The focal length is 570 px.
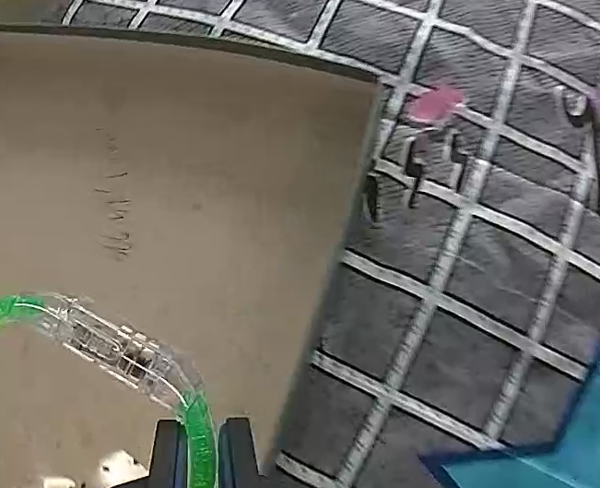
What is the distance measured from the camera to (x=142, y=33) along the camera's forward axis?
0.701 feet

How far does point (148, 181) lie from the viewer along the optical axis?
8.96 inches

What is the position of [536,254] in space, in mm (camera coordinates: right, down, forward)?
(93, 2, 209)

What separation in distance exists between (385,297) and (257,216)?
58 mm

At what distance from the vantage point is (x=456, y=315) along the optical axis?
20.6 centimetres

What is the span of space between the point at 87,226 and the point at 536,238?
183 millimetres

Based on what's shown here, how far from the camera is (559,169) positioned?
0.717 feet

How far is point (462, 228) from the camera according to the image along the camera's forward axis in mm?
215

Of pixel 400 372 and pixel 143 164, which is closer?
pixel 400 372

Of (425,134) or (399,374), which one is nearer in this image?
(399,374)

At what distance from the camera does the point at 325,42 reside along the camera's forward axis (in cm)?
24.1

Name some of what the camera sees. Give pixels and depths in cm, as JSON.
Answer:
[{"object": "checked cloth", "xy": [489, 267], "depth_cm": 20.9}]

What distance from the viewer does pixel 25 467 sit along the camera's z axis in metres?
0.20

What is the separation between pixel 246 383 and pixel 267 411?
0.01 meters

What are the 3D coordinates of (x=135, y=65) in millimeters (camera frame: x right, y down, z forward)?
(-68, -78, 229)

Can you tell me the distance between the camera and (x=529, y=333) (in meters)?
0.20

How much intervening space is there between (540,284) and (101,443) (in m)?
0.18
